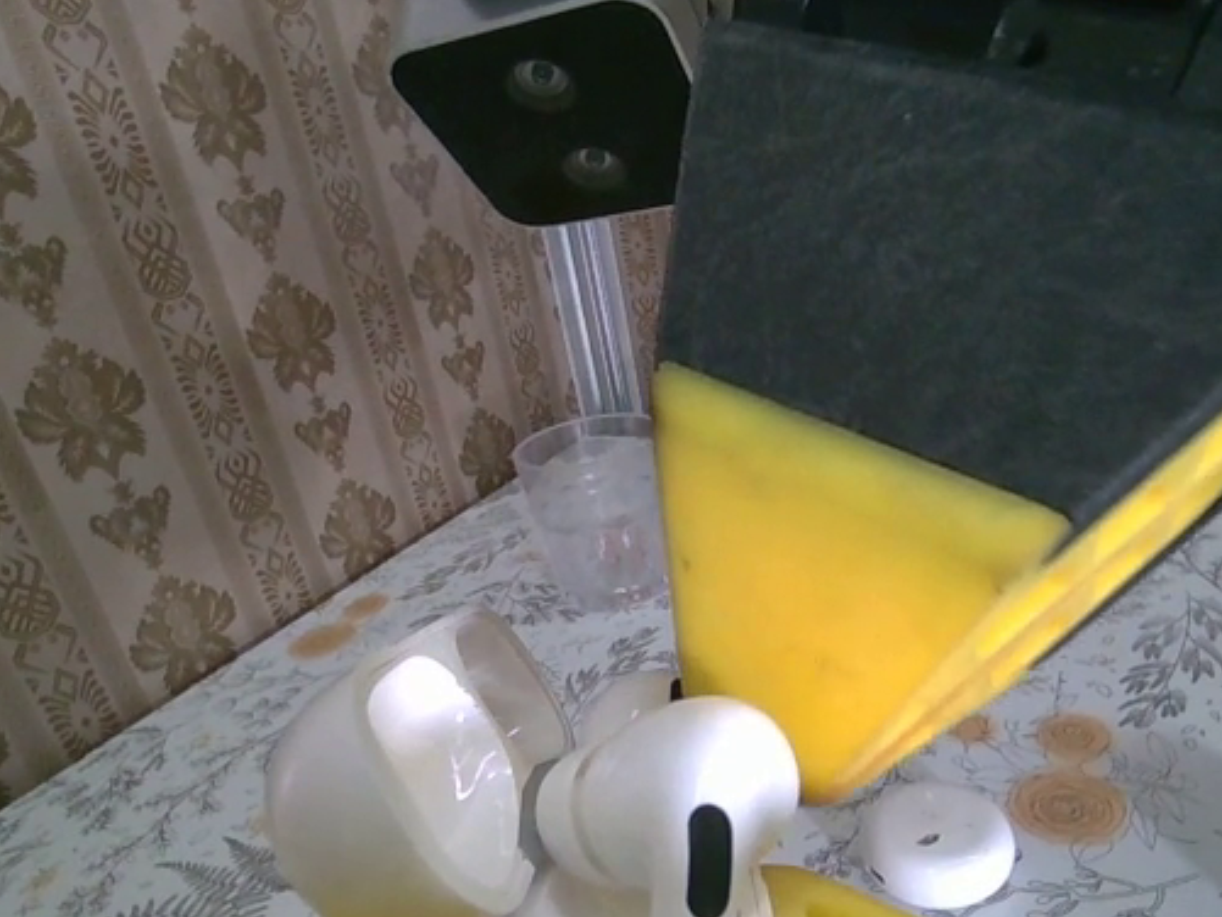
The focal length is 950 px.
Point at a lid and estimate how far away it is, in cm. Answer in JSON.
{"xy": [401, 769], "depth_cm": 6.3}
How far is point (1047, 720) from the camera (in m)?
0.38
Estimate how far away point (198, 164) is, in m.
0.53
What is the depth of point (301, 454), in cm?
60.5
